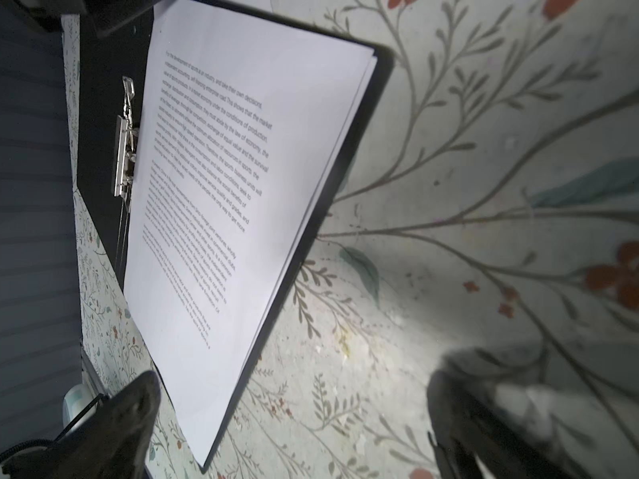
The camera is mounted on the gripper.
In this image, the metal clip near x=126, y=137 is behind point x=169, y=99 by roughly 5.1 centimeters.
Between point x=20, y=339 and point x=507, y=440, the one that comes first in depth is point x=507, y=440.
The distance of the metal clip near x=126, y=137 from point x=538, y=72 is about 31.3 centimeters.
The estimated depth of point x=50, y=193 from the camera is 48.8 centimeters.
The z-distance from the camera to point x=413, y=85 is 9.8 centimeters.
